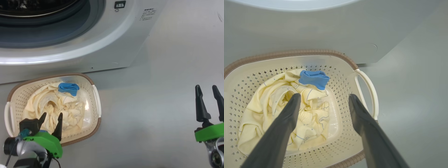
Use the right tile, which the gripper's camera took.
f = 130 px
**Guess how far the yellow fabric at [268, 110] is from the lens.
A) 17 cm B) 26 cm**
B

**Tell me the distance from the viewpoint to the spot at [229, 16].
A) 39 cm B) 25 cm C) 16 cm D) 10 cm**
C

**Pick the farther one: the spot at [411, 76] or the spot at [306, 44].
A) the spot at [411, 76] B) the spot at [306, 44]**
A

